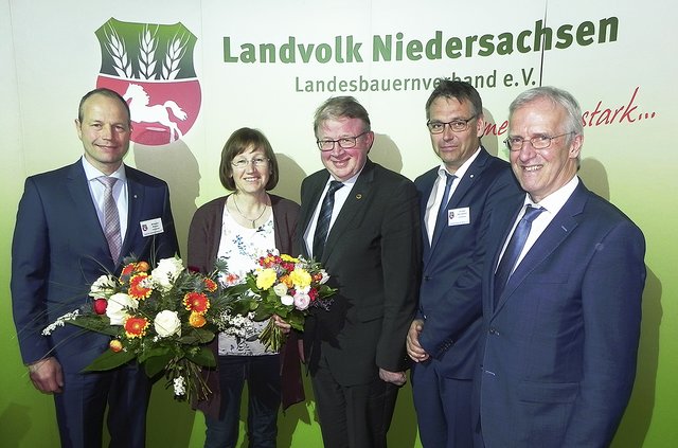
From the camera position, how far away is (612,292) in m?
1.51

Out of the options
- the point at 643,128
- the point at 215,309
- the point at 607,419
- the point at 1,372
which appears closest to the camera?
the point at 607,419

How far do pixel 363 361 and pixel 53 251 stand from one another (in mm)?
1749

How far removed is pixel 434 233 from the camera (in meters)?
2.42

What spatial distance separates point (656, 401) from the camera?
3070mm

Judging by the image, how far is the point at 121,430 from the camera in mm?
2754

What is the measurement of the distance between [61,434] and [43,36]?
256cm

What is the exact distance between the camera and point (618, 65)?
286 cm

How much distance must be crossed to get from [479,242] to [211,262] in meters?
1.52

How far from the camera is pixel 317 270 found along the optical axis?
2.27 meters

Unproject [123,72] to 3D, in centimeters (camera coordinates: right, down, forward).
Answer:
(-150, -106, 328)

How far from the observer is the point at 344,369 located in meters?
2.46

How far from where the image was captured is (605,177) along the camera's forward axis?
2996mm

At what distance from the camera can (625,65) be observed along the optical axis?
2.85 meters

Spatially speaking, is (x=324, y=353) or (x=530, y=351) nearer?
(x=530, y=351)

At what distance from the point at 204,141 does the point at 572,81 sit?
251 centimetres

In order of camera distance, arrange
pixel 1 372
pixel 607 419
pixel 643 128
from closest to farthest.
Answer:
pixel 607 419 < pixel 643 128 < pixel 1 372

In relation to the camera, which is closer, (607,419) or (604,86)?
(607,419)

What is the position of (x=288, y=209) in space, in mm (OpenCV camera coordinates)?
(-309, -91, 2891)

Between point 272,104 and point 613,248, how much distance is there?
2487mm

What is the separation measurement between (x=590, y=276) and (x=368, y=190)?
114cm

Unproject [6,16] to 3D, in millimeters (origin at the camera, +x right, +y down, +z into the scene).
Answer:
(-2227, -1393, 3154)

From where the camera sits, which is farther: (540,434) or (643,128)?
(643,128)
